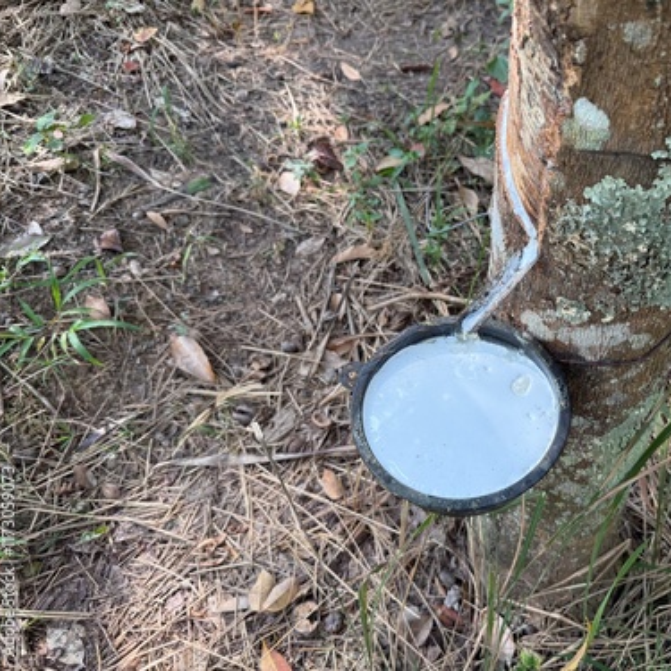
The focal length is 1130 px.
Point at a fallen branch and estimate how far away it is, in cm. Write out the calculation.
Position in the image: (256, 457)
Edges: (158, 466), (356, 450)
Apparent span = sqrt((356 - 158)**2 + (466 - 450)**2) = 199 px
Real span ~ 19.3 cm
Depth = focal length * real span / apparent span = 1130 * 19.3 / 199 = 109.6 cm
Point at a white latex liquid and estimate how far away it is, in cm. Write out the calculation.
Position in the image: (458, 416)
Edges: (364, 416), (557, 417)
Apparent span = sqrt((557 - 364)**2 + (417 - 416)**2) = 193 px
Real span ~ 13.0 cm
Depth = focal length * real span / apparent span = 1130 * 13.0 / 193 = 76.1 cm
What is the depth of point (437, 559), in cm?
104.2
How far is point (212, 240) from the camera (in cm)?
122.6
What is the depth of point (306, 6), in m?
1.436
